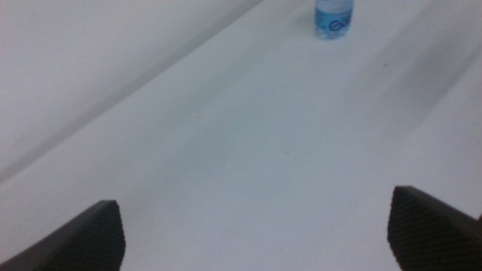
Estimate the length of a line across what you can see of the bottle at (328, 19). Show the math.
Actual span ≈ 5.9 cm
Endpoints: (315, 19), (350, 19)
Span in pixels = 350 - 315 = 35 px
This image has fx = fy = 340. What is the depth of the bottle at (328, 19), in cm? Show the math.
Distance = focal length · actual span / span in pixels = 340 · 5.9 / 35 = 57.3 cm
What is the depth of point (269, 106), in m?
0.54
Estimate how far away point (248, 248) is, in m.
0.42
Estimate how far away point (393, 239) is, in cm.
11.8
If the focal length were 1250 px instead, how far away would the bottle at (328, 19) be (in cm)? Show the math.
Distance = focal length · actual span / span in pixels = 1250 · 5.9 / 35 = 210.7 cm
